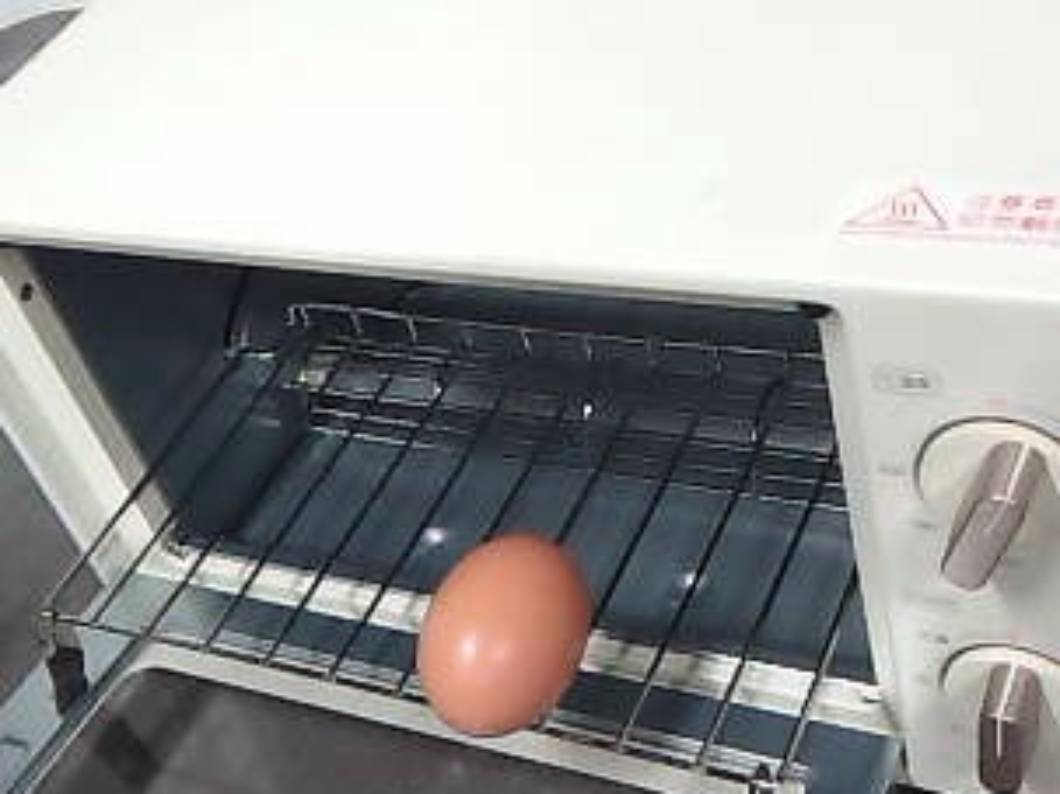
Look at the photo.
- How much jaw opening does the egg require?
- That'd be about 4.4 centimeters.
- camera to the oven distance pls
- I'd say 39.6 centimeters.
